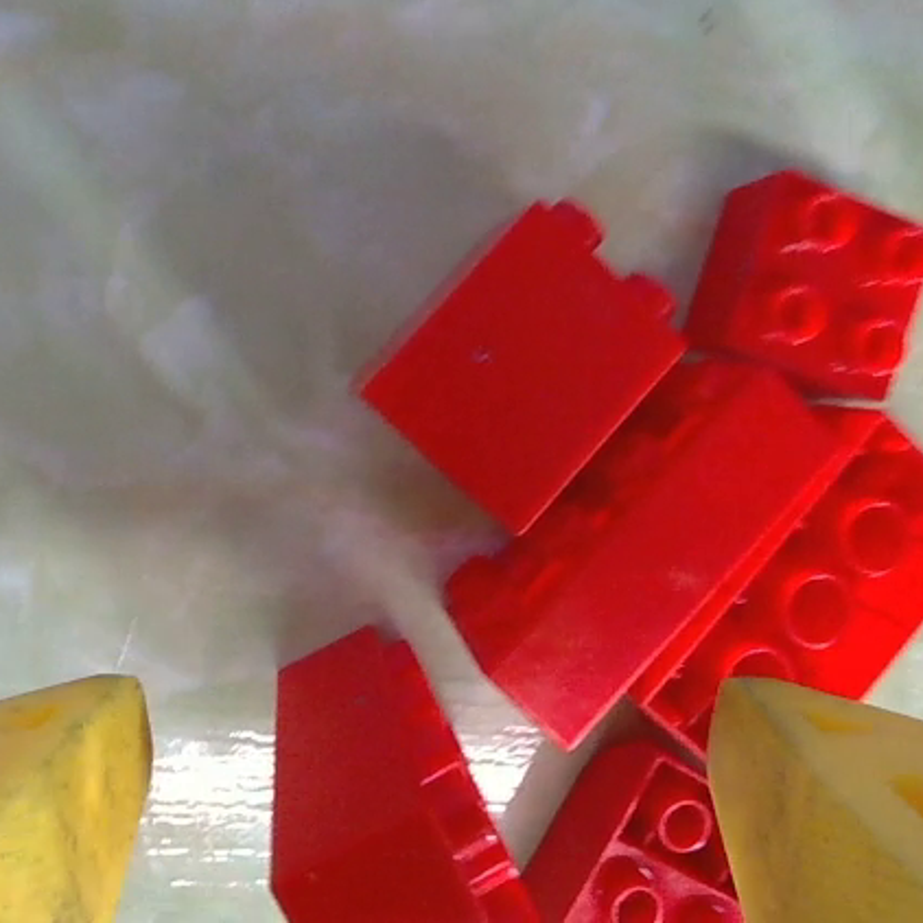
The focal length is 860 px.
<question>What's the sideways correction so the jaws line up with the red legos at pixel (659, 532)?</question>
<answer>I need to move sideways to line up with the red legos at pixel (659, 532), and the move is 35 millimeters right.</answer>
<question>How far does the TCP still need to travel forward to reach the level of the red legos at pixel (659, 532)?</question>
<answer>Along the tool axis, the red legos at pixel (659, 532) sits beyond the tool tip by 36 millimeters.</answer>
